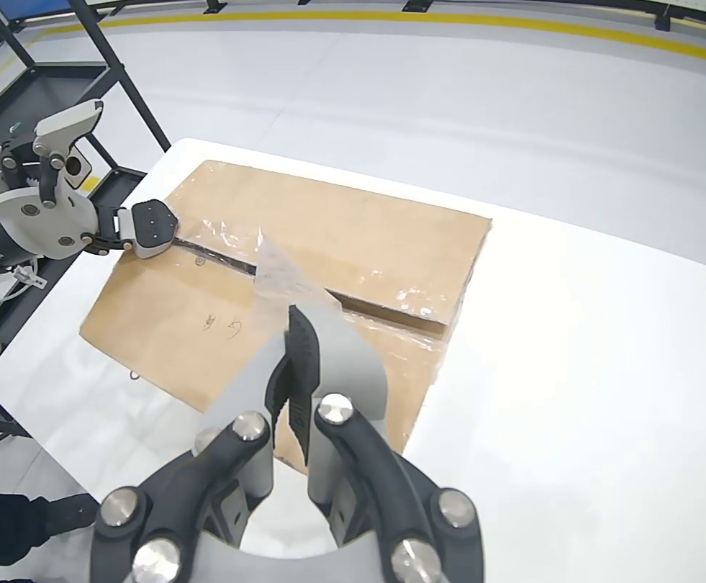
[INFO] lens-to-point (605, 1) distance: 173.8 centimeters
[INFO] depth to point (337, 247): 30.4 centimeters
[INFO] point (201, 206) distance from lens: 33.7 centimeters
